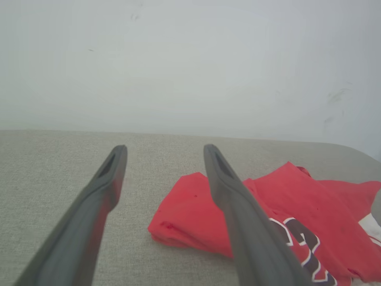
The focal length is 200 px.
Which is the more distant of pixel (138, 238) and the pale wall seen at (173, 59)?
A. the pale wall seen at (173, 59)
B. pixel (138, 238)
A. the pale wall seen at (173, 59)
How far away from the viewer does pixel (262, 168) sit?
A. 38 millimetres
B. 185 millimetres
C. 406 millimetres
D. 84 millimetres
C. 406 millimetres
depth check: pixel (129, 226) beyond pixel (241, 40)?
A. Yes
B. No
B. No
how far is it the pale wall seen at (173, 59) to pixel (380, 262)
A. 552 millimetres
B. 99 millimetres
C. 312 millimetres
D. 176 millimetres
A. 552 millimetres
